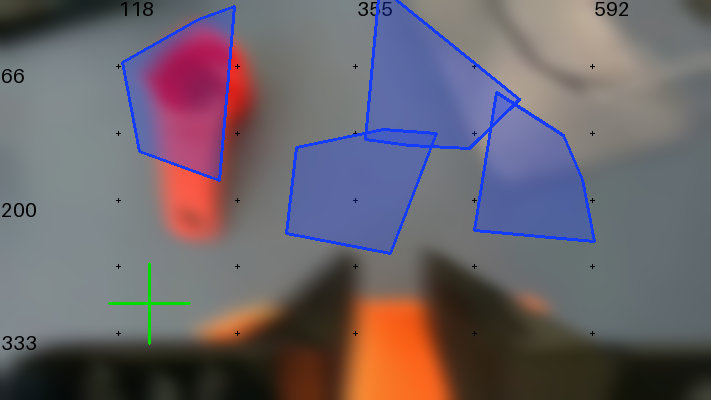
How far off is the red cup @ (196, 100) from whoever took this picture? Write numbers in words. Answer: twenty-two centimetres
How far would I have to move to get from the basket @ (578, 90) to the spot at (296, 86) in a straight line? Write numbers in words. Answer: seventeen centimetres
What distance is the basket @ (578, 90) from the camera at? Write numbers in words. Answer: twenty-one centimetres
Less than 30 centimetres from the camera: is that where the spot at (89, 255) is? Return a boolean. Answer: true
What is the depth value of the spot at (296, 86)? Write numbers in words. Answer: twenty-four centimetres
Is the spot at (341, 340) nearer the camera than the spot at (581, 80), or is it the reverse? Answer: the spot at (341, 340)
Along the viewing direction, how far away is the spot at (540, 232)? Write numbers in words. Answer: nineteen centimetres
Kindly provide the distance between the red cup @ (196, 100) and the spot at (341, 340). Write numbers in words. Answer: twenty centimetres
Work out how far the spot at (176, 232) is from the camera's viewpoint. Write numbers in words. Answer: twenty centimetres
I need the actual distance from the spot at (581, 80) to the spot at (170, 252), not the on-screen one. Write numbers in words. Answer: twenty-six centimetres
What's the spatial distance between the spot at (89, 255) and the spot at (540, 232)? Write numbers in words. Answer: twenty-five centimetres
